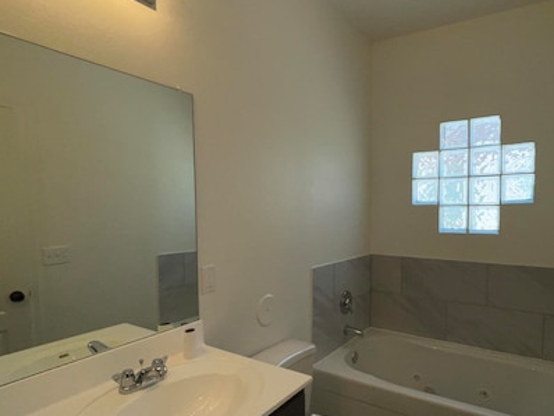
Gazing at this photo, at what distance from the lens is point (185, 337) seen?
1356 millimetres

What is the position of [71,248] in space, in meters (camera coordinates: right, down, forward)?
(-0.64, 0.13, 1.18)

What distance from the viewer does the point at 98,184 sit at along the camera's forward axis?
4.11 ft

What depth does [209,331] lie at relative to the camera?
5.08 feet

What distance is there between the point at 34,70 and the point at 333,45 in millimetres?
1783

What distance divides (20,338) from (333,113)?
1.99 m

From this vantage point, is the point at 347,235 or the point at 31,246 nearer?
the point at 31,246

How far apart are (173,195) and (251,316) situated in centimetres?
72

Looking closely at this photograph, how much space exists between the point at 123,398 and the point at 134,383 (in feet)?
0.18

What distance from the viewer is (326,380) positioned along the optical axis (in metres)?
2.02

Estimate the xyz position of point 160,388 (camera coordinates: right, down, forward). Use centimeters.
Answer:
(-37, 60, 116)

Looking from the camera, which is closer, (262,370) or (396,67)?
(262,370)

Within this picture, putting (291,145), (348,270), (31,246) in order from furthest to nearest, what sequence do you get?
(348,270) → (291,145) → (31,246)

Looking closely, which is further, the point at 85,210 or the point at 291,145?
the point at 291,145

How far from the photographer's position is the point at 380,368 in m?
2.52

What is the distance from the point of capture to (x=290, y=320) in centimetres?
197

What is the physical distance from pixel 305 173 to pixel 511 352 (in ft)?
6.20

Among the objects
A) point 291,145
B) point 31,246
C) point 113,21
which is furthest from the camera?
point 291,145

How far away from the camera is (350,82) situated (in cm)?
252

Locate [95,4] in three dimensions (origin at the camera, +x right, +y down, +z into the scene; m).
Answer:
(-0.57, -0.65, 1.23)

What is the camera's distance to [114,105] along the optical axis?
1.30 metres

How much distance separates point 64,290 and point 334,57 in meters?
2.05

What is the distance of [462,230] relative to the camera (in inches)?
93.1
